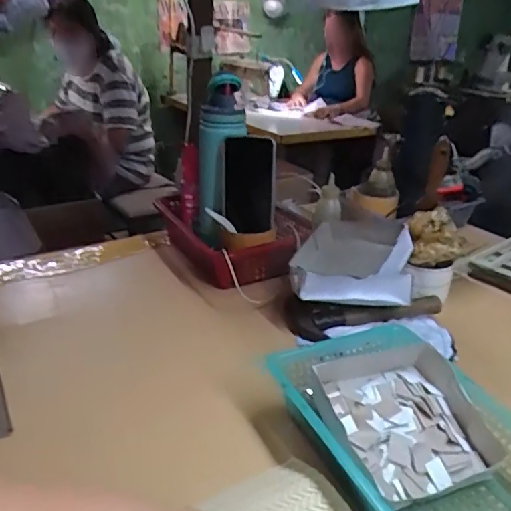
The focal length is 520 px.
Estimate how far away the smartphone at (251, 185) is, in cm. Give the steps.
Opposite edges: (250, 135), (248, 234)
Physical size parallel to the image plane ~ 14.9 cm
Size in pixels = sqrt((250 - 248)**2 + (234 - 135)**2) = 99 px
Distance from the camera = focal length * physical size / size in pixels = 520 * 14.9 / 99 = 78.3 cm
